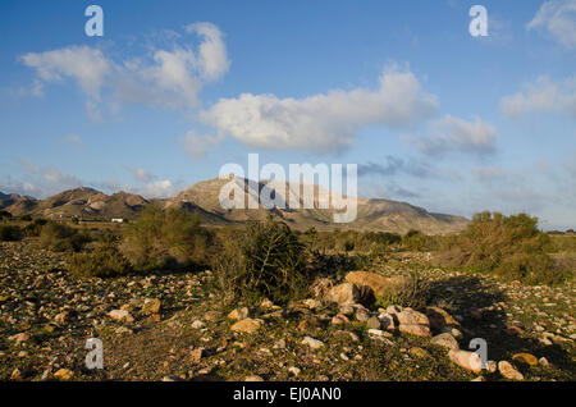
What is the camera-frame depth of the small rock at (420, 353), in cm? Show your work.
Opposite edges: (410, 348), (429, 356)
Actual span parallel to the image plane: about 25.4 cm
Apparent span = sqrt((429 - 410)^2 + (356 - 348)^2) = 21 px
Focal length: about 350 px
Depth = focal length * actual span / apparent span = 350 * 25.4 / 21 = 423.3 cm
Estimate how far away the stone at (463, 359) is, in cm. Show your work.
Opposite edges: (448, 357), (481, 362)
Actual span parallel to the image plane: about 37.7 cm
Apparent span = sqrt((481 - 448)^2 + (362 - 357)^2) = 33 px
Depth = focal length * actual span / apparent span = 350 * 37.7 / 33 = 399.8 cm
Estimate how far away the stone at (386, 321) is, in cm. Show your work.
Opposite edges: (378, 319), (395, 319)
Actual span parallel to the image plane: about 24.5 cm
Apparent span = 395 - 378 = 17 px
Depth = focal length * actual span / apparent span = 350 * 24.5 / 17 = 504.4 cm
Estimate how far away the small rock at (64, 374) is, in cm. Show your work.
Opposite edges: (53, 373), (73, 375)
Actual span parallel to the image plane: about 21.2 cm
Apparent span = sqrt((73 - 53)^2 + (375 - 373)^2) = 20 px
Depth = focal length * actual span / apparent span = 350 * 21.2 / 20 = 371.0 cm
